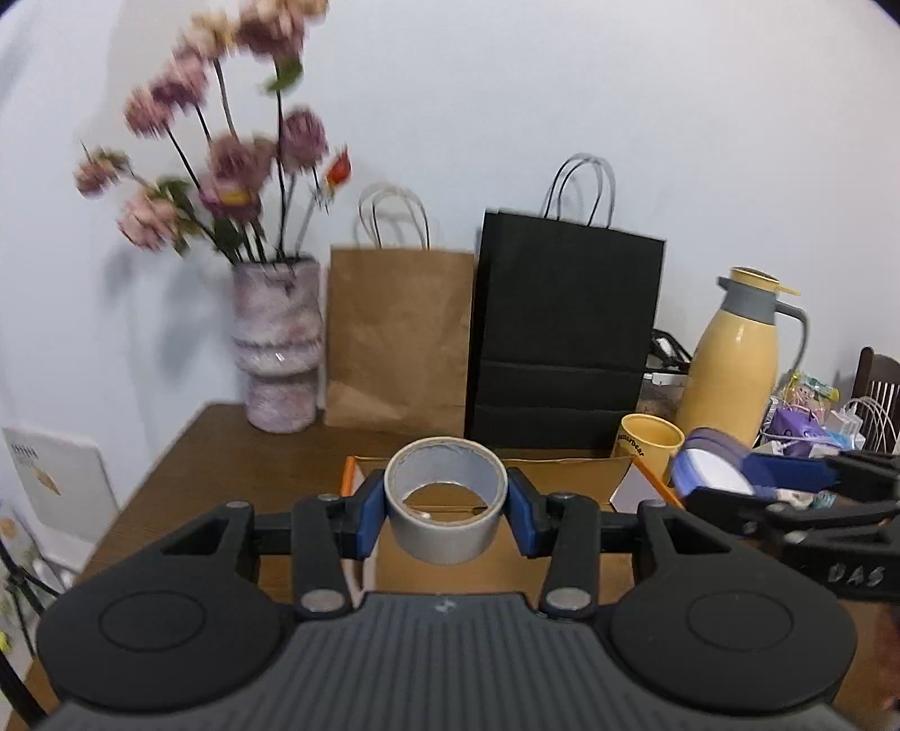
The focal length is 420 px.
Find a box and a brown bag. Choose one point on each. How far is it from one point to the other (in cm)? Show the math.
Box: at (620, 481), depth ≈ 46.6 cm
Brown bag: at (398, 305), depth ≈ 56.7 cm
Offset across the image ≈ 35.4 cm
Depth offset = 56.7 − 46.6 = 10.1 cm
Total distance = √(offset across the image² + depth offset²) = √(35.4² + 10.1²) = 36.8 cm
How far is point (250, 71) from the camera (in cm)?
46.3
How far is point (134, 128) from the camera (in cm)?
33.3
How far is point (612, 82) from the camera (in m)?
0.52
